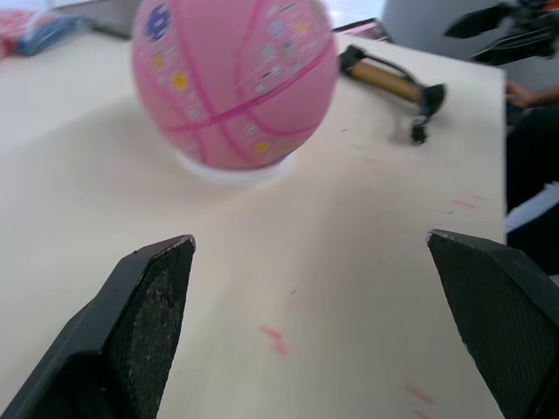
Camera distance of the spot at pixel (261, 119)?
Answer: 24.6 cm
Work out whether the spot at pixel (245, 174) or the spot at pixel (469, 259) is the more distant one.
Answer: the spot at pixel (245, 174)
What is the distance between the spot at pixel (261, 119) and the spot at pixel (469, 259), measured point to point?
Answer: 19.1 cm
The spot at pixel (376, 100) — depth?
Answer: 47.4 cm
